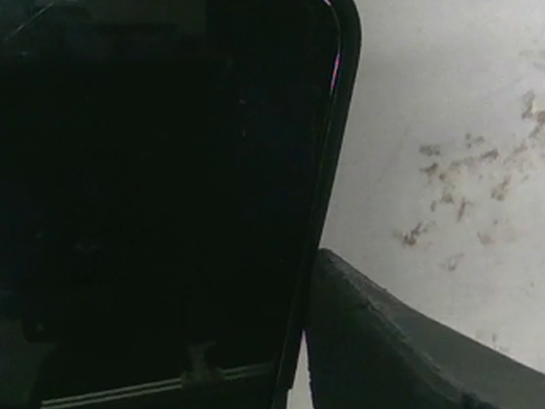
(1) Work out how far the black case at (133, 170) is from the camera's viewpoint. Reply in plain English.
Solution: It's roughly 13.1 cm from the lens.
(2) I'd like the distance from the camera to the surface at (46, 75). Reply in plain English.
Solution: Somewhere near 12.1 cm.
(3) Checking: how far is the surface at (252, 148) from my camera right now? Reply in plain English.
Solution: 13.6 cm.
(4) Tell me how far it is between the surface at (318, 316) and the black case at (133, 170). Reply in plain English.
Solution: approx 4.2 cm
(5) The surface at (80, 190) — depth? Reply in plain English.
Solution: The depth is 13.0 cm.
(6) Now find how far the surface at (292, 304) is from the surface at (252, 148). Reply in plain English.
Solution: My estimate is 3.4 cm.
